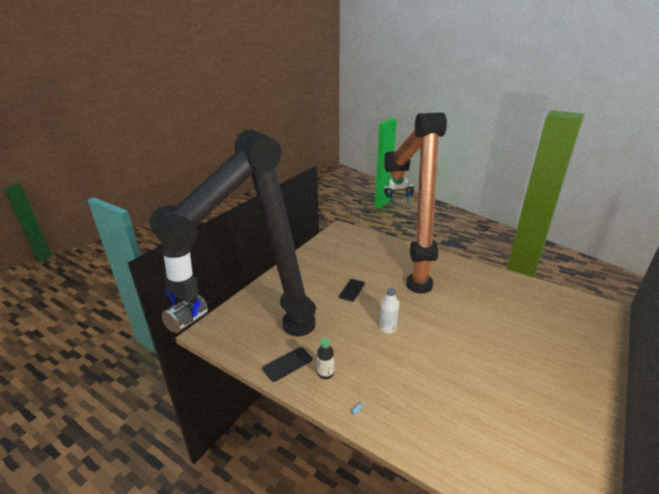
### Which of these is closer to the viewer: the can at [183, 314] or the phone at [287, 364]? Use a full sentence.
Depth-wise, of the can at [183, 314] and the phone at [287, 364], the nearer is the can.

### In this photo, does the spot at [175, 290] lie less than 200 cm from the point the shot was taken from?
yes

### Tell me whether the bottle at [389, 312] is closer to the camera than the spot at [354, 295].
yes

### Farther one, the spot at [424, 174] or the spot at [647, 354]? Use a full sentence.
From the camera's viewpoint, the farther of the spot at [424, 174] and the spot at [647, 354] is the spot at [424, 174].

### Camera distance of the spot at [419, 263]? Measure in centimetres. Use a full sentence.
Judging by eye, the spot at [419, 263] is 162 cm from the camera.

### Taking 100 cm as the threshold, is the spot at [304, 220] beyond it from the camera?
yes

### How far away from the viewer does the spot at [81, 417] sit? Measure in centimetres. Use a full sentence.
Relative to the camera, the spot at [81, 417] sits at a depth of 222 cm.

